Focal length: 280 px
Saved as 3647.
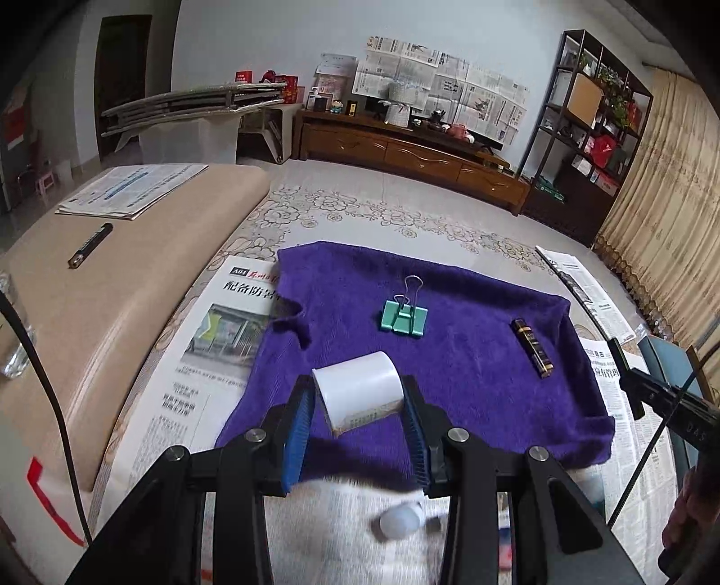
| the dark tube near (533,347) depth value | 26.6 centimeters |
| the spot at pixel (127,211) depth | 25.5 centimeters |
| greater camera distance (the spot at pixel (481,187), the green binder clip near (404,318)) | The spot at pixel (481,187) |
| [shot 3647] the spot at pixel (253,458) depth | 6.4 centimeters |
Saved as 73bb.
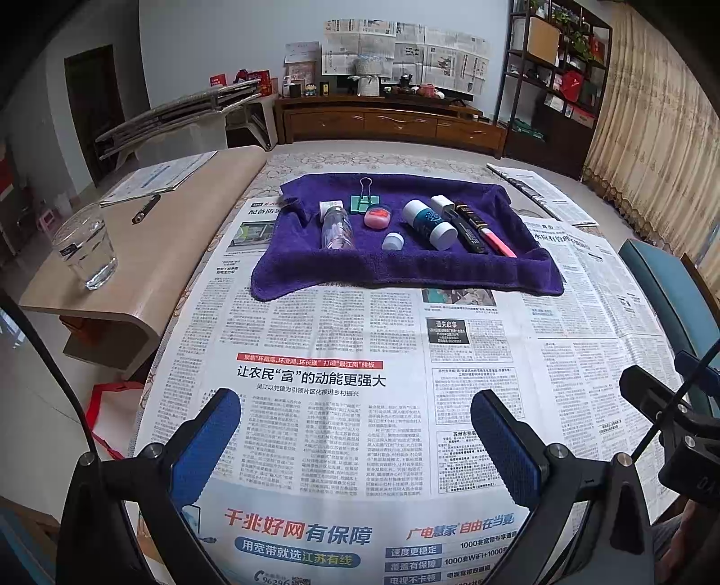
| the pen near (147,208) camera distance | 33.6 centimeters |
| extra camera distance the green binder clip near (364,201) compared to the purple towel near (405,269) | 9.2 centimeters |
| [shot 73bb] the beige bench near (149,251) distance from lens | 27.9 centimeters |
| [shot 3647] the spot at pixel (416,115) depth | 159.8 centimeters |
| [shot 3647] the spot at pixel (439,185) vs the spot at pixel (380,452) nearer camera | The spot at pixel (380,452) |
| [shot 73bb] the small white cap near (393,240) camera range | 31.1 centimeters |
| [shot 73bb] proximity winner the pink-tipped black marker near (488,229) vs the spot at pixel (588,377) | The spot at pixel (588,377) |
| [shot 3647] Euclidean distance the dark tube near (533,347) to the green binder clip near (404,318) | 15.9 centimeters |
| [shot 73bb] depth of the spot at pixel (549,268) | 28.9 centimeters |
